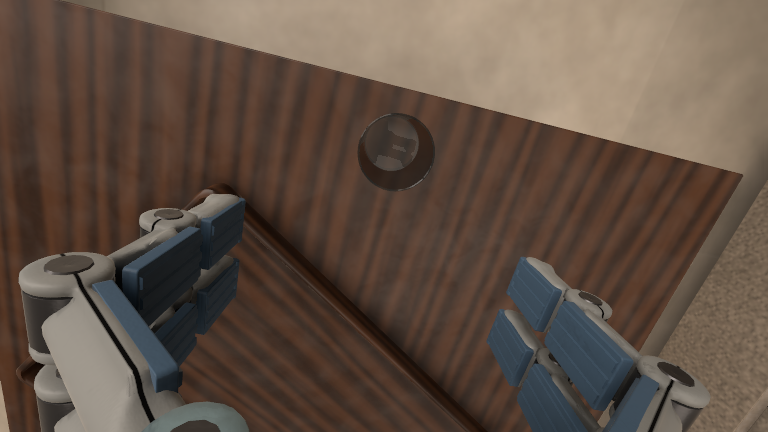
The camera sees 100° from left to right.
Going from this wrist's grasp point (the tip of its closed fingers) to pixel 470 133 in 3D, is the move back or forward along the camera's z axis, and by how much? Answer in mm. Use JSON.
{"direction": "forward", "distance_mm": 225}

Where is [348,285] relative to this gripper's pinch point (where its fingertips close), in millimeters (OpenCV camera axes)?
(-44, 65, 284)

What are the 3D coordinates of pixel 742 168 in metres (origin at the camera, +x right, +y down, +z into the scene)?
(0.922, -0.122, 0.834)

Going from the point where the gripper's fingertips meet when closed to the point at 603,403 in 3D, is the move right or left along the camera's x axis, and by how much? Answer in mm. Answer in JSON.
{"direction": "right", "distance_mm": 65}

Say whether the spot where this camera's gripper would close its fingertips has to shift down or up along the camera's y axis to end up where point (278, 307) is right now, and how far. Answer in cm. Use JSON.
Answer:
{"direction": "down", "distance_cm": 9.4}

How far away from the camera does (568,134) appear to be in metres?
0.376

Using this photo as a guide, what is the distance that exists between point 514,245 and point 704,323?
2.732ft

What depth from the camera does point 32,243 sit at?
398 millimetres

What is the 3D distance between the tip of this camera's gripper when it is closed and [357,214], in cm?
25.6

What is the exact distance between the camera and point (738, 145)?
2.672ft

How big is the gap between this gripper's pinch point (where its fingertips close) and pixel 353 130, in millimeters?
254

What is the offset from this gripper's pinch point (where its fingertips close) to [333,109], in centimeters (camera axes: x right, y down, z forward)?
(-5.3, -14.5, 21.2)

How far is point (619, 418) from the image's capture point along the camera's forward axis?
6.6 cm

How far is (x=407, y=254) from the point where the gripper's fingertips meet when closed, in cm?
27.5

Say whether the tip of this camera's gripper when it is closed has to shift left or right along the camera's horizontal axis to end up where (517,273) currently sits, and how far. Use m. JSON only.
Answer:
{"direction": "right", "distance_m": 0.063}

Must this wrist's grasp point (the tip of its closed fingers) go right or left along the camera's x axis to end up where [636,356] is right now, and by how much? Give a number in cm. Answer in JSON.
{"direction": "right", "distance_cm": 7.5}

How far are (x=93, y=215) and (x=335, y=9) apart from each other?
23.10 inches

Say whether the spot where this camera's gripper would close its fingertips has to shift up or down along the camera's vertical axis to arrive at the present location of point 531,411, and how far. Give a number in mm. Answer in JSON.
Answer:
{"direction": "down", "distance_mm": 44}

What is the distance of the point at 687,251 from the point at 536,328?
46.1 cm

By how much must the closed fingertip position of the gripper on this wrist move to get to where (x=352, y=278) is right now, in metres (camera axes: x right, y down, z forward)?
(-0.038, 0.055, 0.281)
